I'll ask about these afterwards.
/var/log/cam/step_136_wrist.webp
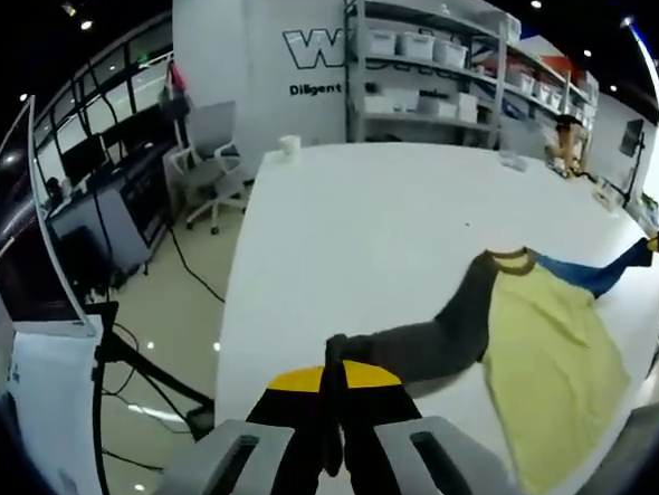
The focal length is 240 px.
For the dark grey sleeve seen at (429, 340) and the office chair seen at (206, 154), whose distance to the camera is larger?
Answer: the office chair
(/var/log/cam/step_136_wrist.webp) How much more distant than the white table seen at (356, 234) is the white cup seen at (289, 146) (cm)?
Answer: about 27.0 centimetres
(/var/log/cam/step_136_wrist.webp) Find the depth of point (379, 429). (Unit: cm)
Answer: about 5.3 centimetres
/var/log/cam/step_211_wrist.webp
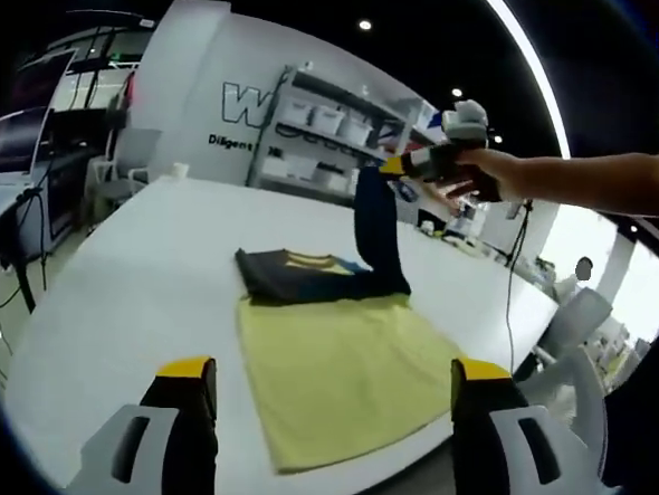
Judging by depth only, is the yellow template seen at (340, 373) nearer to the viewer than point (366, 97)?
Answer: yep
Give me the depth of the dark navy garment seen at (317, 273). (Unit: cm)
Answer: about 48.4 centimetres
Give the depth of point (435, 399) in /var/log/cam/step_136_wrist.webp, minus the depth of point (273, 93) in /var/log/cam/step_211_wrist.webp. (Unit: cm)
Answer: -205.7 centimetres
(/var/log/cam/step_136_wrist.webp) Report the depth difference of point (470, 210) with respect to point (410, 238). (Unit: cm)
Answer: about 7.2 centimetres
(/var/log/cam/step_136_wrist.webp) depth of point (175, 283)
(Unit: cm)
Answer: about 139.4 centimetres
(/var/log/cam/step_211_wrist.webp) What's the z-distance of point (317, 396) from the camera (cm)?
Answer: about 21.8 centimetres
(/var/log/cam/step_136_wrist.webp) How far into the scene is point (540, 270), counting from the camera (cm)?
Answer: about 32.9 centimetres
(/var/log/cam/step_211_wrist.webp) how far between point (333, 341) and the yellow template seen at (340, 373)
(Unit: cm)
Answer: about 5.8 centimetres
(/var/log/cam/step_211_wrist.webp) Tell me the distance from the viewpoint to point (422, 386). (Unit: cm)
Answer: about 26.6 centimetres
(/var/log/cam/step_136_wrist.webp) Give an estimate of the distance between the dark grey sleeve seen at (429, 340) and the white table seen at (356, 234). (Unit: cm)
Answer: about 24.6 centimetres
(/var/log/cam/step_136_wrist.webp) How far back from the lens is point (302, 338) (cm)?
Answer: about 29.0 centimetres
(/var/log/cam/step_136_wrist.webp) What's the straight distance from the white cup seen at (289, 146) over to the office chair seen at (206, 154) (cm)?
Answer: about 152.1 centimetres
